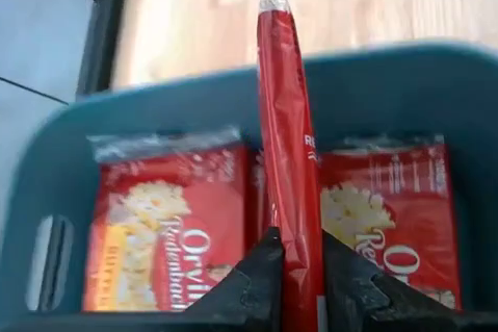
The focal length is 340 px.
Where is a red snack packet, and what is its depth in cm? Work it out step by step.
Location: (287, 134)
Edges: (266, 182), (317, 178)
Size in pixels = √((317 − 266)² + (182 − 178)²) = 51 px
Real size ≈ 1.5 cm
Distance from the camera = focal length × real size / size in pixels = 340 × 1.5 / 51 = 10.0 cm
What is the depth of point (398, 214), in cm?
15.7
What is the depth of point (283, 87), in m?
0.101
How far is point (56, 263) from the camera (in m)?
0.212
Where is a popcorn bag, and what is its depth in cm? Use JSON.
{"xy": [167, 234], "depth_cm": 19.7}
